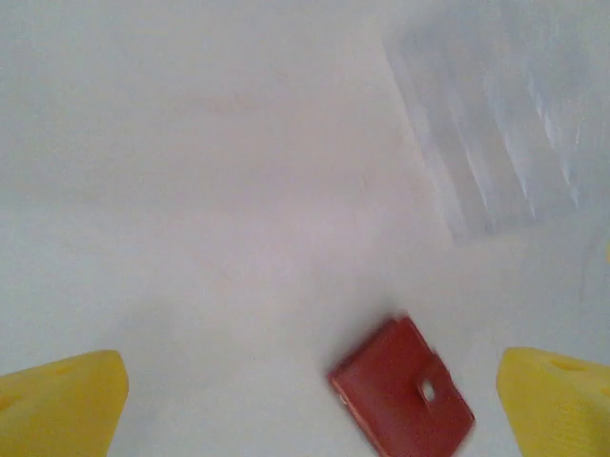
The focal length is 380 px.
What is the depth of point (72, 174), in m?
0.231
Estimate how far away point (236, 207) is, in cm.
26.6
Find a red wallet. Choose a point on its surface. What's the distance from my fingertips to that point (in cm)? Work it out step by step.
Where the fingertips would meet: at (311, 367), depth: about 9.4 cm
Red wallet: at (393, 383), depth: about 26.1 cm
Forward = object depth - fingertip depth = 26.1 - 9.4 = 16.7 cm
Right of the fingertips: about 6.0 cm
Down from the fingertips: about 7.4 cm
Straight-line distance = sqrt(forward^2 + right^2 + down^2) = sqrt(16.7^2 + 6.0^2 + 7.4^2) = 19.2 cm
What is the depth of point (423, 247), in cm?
32.0
